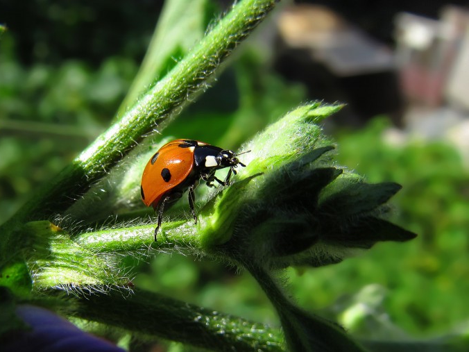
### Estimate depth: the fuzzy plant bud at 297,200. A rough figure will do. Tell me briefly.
The fuzzy plant bud at 297,200 appears at a camera distance of 7 cm.

